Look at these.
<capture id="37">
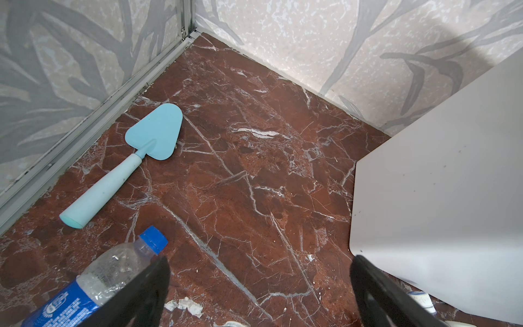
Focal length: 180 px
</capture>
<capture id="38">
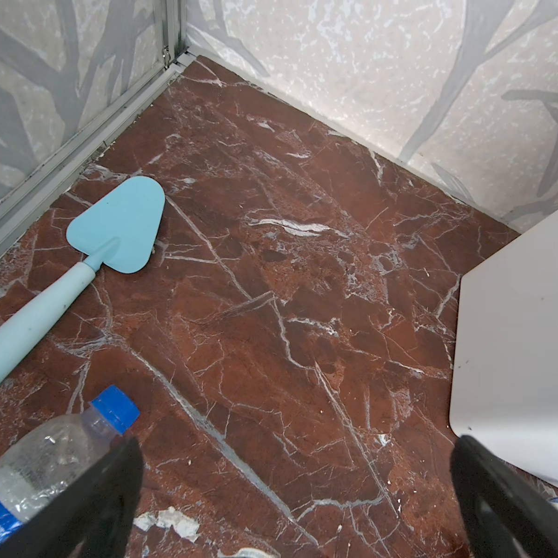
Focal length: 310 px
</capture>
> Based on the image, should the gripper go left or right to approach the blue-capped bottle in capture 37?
left
